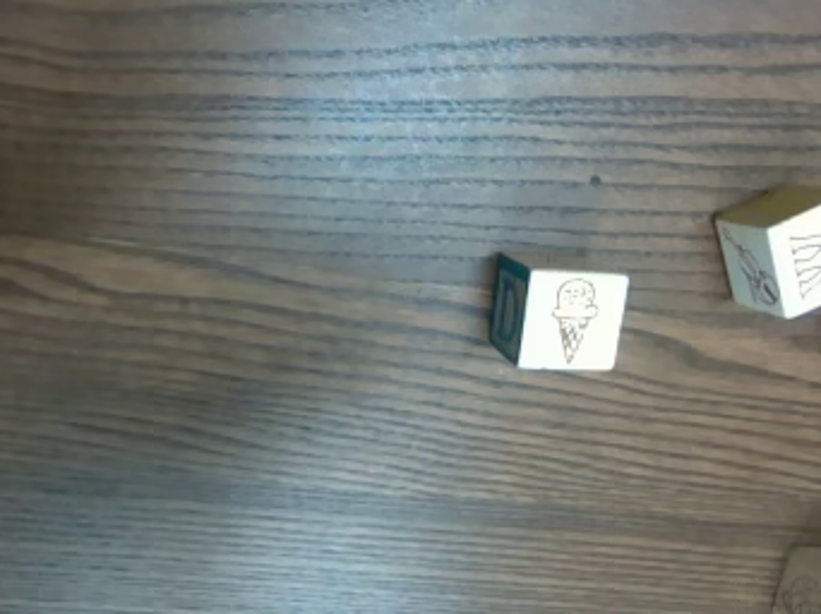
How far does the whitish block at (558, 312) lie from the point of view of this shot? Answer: Maybe 0.224 m.
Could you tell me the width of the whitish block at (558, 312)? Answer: Just about 0.038 m.
